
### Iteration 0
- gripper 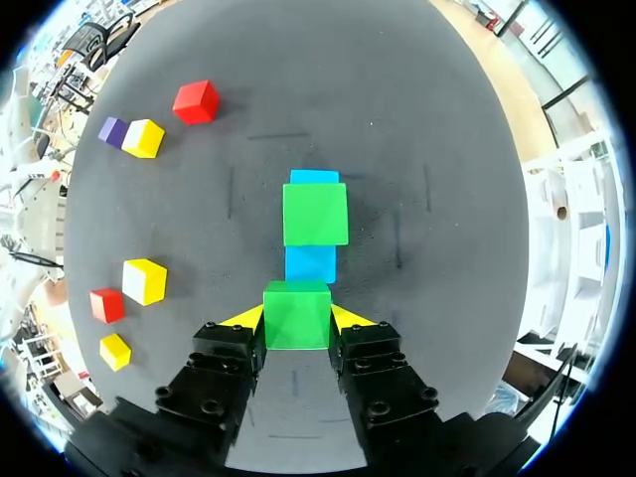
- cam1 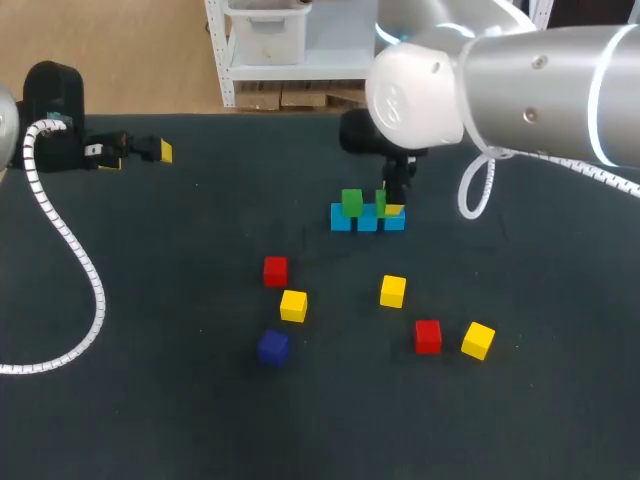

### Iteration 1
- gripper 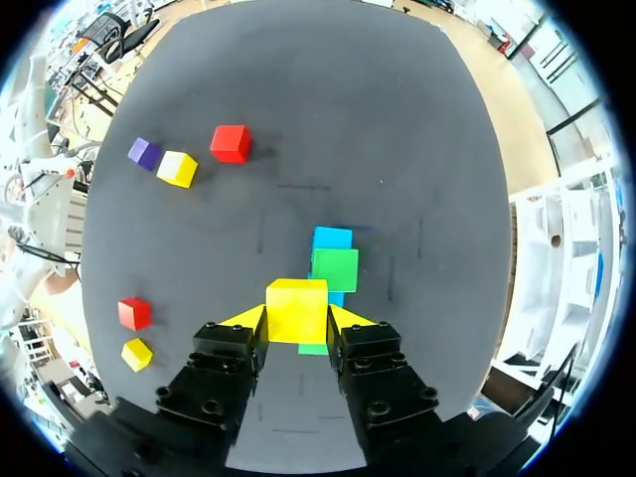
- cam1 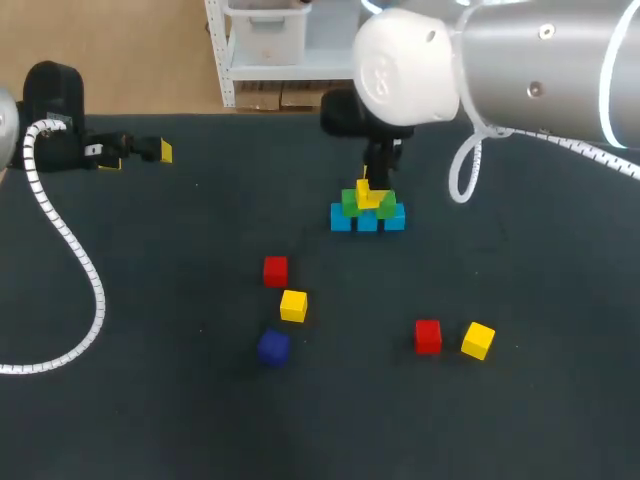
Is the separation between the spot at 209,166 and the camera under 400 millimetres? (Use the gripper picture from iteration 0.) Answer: Yes.
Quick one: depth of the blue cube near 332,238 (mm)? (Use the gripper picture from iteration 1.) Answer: 168 millimetres.
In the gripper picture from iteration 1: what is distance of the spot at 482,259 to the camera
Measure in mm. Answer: 193 millimetres.
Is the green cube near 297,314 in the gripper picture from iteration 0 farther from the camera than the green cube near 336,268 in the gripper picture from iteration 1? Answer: No.
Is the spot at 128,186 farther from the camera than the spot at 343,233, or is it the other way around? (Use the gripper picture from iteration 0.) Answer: The spot at 128,186.
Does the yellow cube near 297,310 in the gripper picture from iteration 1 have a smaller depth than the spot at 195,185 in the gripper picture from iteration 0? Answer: Yes.
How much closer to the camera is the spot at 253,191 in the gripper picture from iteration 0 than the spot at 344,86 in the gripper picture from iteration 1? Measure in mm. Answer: 56 millimetres.
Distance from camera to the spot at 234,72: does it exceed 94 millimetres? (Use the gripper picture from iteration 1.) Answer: Yes.
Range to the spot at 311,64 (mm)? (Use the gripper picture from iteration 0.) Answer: 163 millimetres.
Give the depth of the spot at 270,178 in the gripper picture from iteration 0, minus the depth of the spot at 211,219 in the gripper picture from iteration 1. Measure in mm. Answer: -43 millimetres.
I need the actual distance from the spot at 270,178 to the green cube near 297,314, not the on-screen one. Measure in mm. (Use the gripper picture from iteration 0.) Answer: 105 millimetres.
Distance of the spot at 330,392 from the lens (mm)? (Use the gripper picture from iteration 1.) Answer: 183 millimetres.
